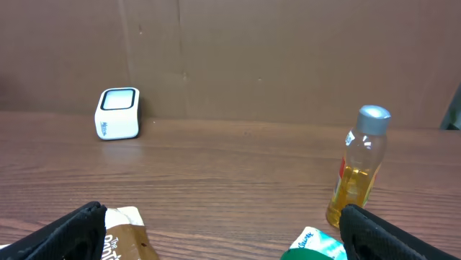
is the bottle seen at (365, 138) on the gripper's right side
Yep.
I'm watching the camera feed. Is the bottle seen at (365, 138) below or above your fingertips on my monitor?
Above.
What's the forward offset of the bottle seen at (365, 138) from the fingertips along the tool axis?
6.5 inches.
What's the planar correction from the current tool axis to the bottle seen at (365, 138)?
Right by 6.1 inches, then down by 1.9 inches.
